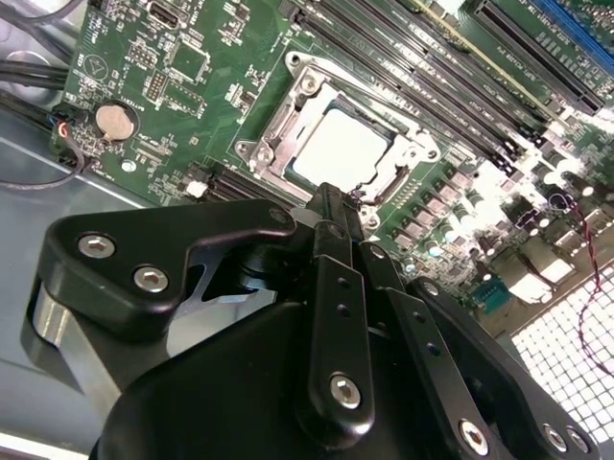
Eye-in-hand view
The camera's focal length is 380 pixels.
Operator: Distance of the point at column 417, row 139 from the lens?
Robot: roughly 8.4 inches
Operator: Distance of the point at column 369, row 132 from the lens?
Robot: roughly 8.1 inches
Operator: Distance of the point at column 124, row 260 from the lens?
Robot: roughly 2.8 inches
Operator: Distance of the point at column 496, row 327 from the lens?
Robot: roughly 10.4 inches
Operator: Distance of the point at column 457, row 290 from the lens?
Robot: roughly 11.0 inches
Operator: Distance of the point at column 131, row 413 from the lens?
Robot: roughly 2.1 inches
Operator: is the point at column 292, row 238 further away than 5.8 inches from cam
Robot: no
